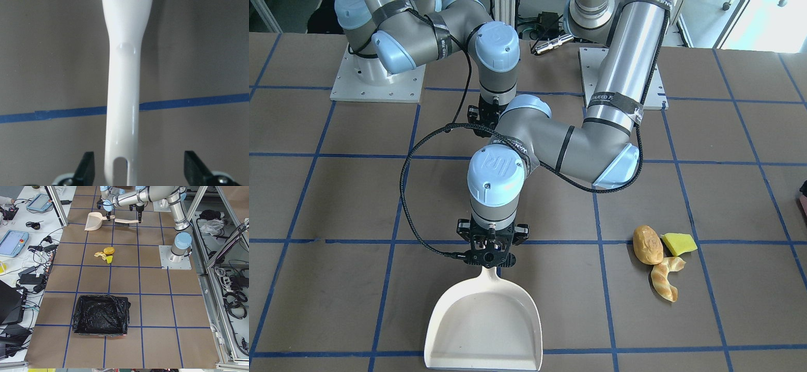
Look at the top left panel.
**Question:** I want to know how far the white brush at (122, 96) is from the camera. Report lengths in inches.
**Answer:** 5.1 inches

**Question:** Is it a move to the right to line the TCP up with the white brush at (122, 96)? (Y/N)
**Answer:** N

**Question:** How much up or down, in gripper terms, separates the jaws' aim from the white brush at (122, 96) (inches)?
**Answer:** Up: 2.3 inches

